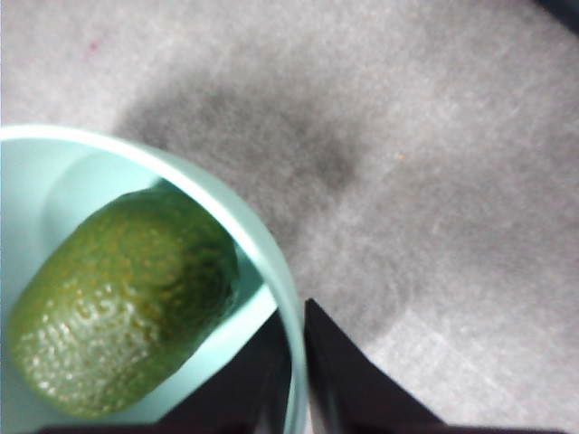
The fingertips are 2.4 cm off the table.
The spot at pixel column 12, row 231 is 2.4 cm above the table.
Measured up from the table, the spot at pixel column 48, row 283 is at 4.1 cm.
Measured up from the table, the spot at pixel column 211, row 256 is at 2.5 cm.
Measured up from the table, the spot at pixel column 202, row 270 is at 3.0 cm.
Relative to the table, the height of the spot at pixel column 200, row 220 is 2.0 cm.
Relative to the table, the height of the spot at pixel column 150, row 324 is 4.3 cm.
